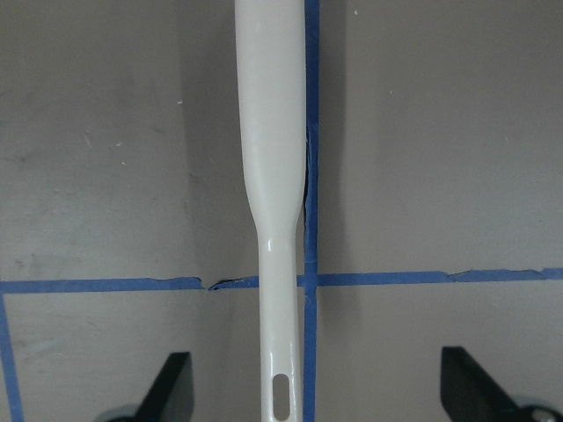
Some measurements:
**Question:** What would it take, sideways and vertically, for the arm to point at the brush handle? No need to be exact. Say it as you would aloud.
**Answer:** Left by two centimetres; up by fifteen centimetres.

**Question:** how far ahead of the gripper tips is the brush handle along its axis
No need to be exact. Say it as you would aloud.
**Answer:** Eight centimetres.

